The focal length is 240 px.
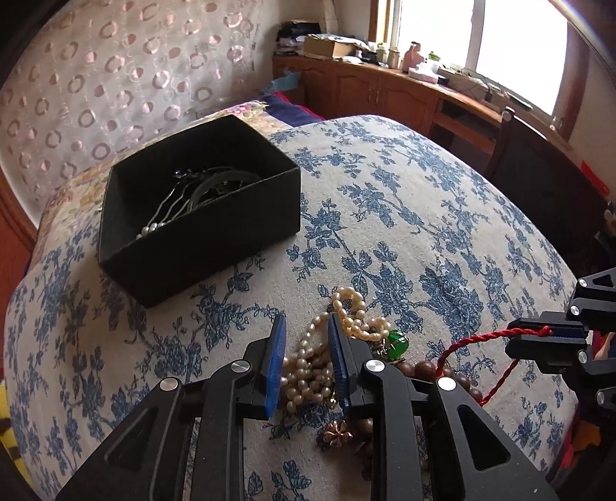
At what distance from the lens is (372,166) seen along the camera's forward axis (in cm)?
23.1

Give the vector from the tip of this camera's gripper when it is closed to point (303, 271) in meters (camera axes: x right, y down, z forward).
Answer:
(-0.003, -0.029, 0.025)

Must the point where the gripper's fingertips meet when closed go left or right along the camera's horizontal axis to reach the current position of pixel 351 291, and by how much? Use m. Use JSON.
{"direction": "right", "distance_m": 0.027}

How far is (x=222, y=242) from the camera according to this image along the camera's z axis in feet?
0.44

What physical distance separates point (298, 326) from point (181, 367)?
0.07m

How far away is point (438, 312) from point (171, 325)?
174mm

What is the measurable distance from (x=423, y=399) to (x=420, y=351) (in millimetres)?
69

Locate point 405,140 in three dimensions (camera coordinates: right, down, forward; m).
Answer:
(0.137, -0.171, 0.280)

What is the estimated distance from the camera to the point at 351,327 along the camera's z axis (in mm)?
125

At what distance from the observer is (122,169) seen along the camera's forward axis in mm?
150

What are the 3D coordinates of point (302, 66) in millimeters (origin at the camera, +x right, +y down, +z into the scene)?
(-38, -1474, 1336)

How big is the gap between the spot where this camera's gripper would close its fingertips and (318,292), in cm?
2.4

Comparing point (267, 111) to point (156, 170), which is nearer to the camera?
point (156, 170)

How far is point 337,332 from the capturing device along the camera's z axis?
0.10 meters

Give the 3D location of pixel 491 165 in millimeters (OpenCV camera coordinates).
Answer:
(596, -314, 549)

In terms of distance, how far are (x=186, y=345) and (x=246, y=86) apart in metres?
2.13

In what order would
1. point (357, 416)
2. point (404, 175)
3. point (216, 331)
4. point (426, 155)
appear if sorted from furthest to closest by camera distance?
point (426, 155) → point (404, 175) → point (216, 331) → point (357, 416)

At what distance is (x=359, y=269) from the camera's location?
0.515 feet

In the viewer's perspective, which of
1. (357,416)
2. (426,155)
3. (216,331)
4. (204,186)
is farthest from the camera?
(426,155)

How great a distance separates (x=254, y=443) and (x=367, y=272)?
0.413 feet

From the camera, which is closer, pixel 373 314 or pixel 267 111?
pixel 373 314

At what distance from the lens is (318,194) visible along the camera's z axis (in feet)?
0.66

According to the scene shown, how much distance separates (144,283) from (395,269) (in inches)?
6.47

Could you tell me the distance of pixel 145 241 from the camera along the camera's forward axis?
99 mm

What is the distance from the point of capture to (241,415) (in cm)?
6.2

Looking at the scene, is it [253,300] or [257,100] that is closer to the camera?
[253,300]

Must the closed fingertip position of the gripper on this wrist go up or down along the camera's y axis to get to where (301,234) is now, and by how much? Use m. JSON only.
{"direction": "up", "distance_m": 0.055}
